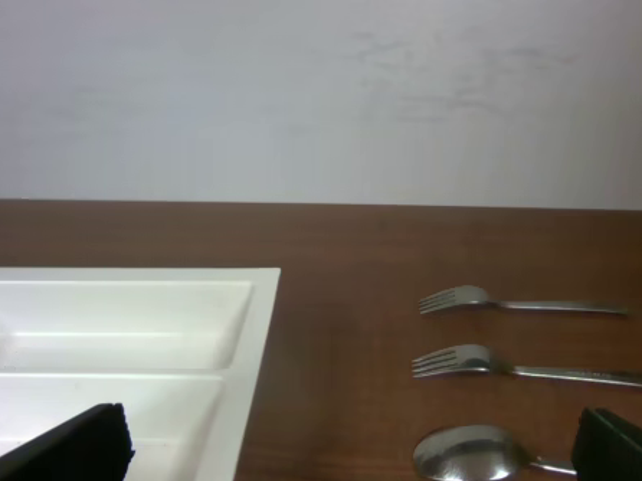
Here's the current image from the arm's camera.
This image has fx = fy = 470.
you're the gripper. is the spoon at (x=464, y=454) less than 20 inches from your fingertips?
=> yes
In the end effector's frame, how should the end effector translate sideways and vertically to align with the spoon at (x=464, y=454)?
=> 2.8 inches right, then 6.2 inches down
